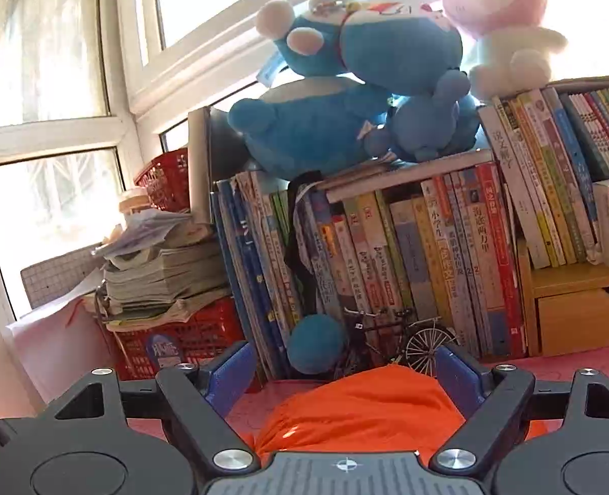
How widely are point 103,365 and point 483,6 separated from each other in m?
0.865

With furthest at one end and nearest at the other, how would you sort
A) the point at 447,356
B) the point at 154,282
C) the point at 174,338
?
1. the point at 174,338
2. the point at 154,282
3. the point at 447,356

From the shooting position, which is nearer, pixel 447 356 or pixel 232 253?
pixel 447 356

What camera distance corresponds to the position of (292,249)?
1.497 feet

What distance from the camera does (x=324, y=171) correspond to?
1.497 feet

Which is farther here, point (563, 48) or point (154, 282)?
point (154, 282)

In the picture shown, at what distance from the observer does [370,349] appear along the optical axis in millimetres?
440

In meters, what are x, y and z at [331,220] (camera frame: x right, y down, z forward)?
(0.033, -0.033, 0.461)

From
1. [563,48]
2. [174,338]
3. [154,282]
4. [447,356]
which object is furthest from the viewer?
[174,338]

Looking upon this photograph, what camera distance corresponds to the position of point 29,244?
0.601 m

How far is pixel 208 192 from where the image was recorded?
1.573ft

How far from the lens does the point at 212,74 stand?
2.286 feet

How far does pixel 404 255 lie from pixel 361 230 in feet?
0.199

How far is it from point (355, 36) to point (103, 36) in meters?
0.754

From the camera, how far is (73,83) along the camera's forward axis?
0.718m

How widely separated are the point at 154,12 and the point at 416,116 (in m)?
0.765

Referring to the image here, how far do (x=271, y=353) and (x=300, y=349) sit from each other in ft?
0.259

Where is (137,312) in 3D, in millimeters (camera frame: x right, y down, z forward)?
(-249, 93, 518)

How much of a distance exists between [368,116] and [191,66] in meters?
0.456

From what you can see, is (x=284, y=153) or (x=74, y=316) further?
(x=74, y=316)

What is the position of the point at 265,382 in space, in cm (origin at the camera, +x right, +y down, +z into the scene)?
(-5.7, 19.0, 51.5)

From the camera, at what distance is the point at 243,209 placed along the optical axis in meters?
0.471

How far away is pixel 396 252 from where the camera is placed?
0.442 metres
